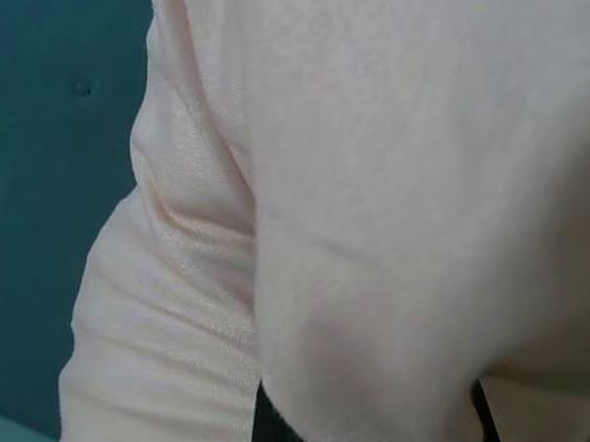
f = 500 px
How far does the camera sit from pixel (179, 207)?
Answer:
approx. 111 mm
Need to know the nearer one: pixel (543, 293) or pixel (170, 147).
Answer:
pixel (543, 293)
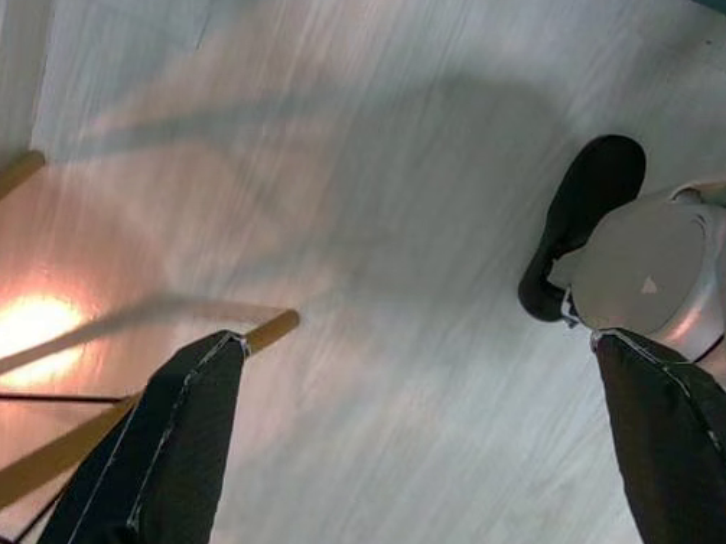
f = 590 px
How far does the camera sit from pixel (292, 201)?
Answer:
approx. 662 mm
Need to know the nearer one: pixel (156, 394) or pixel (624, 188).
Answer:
pixel (156, 394)
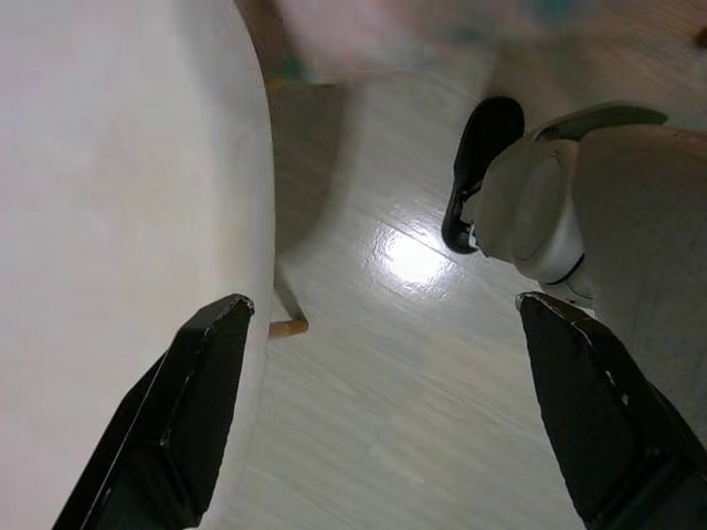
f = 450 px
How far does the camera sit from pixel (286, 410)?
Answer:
approx. 764 mm
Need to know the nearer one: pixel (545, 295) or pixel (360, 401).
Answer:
pixel (545, 295)
